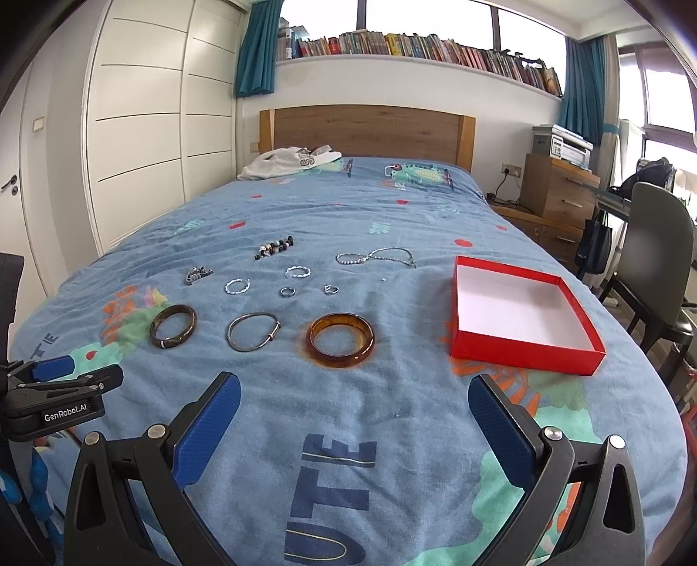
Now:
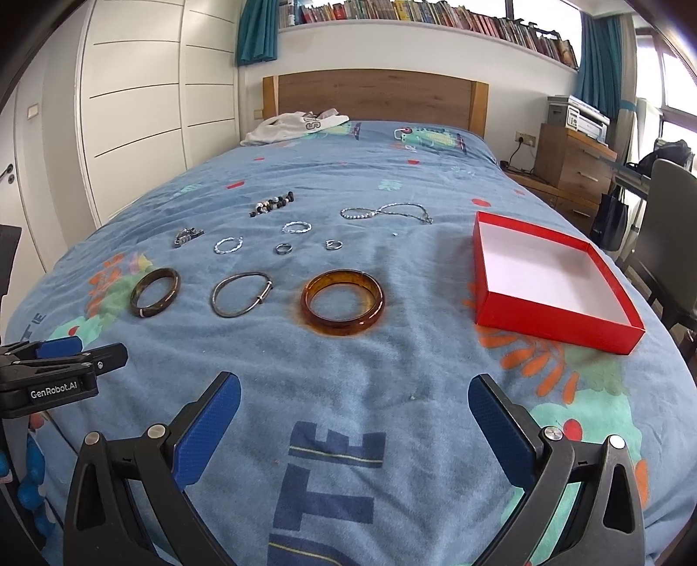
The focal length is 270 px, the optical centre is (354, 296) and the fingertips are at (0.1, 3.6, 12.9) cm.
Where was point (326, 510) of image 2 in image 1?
[332, 500]
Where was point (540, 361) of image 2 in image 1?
[505, 384]
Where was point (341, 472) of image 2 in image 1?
[343, 471]
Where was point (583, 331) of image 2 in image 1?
[545, 358]
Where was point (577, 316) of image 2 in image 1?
[538, 347]
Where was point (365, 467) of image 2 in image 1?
[361, 467]
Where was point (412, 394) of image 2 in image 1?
[397, 412]
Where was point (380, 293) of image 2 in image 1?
[371, 333]
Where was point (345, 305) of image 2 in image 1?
[342, 343]
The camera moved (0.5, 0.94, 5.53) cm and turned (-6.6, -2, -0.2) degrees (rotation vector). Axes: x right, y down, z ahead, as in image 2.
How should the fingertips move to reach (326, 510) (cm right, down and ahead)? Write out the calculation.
Same point in image 1: (332, 500)
Lens distortion: large, but it has little effect on this depth
Without the rotation = (332, 500) rotated by (6.6, 2, 0.2) degrees = (342, 454)
Parallax in y = 454 − 510 = -56 px
Pixels from centre = 454 − 296 = 158 px
Depth = (focal length × move down − pixels from centre × move ahead) / parallax = (270 × 0.94 − 158 × 5.53) / (-56) = (253.8 − 873.74) / (-56) = -619.94 / (-56) = 11.1 cm
Right of the camera ≈ -1.5 cm
Down from the camera ≈ 11.5 cm
From the fingertips = (right, down, depth) − fingertips = (-1.5, 11.5, 11.1) − (0.1, 3.6, 12.9) = (-1.6, 7.9, -1.8) cm
Is that point where the fingertips would close? no
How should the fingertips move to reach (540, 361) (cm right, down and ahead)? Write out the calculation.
Same point in image 1: (505, 384)
Lens distortion: too large to triangulate
Estimated depth ≈ 18.7 cm
Right of the camera ≈ 16.1 cm
Down from the camera ≈ 5.6 cm
From the fingertips = (right, down, depth) − fingertips = (16.1, 5.6, 18.7) − (0.1, 3.6, 12.9) = (16.0, 2.0, 5.8) cm
Is that point where the fingertips would close? no
